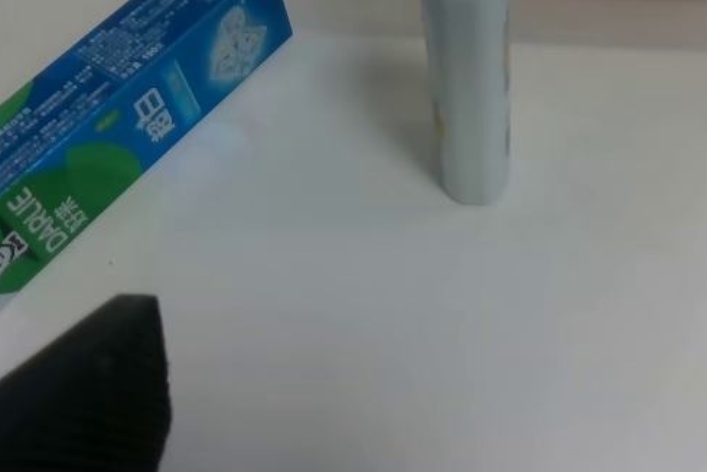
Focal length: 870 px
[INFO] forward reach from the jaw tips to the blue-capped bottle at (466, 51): 0.221 m
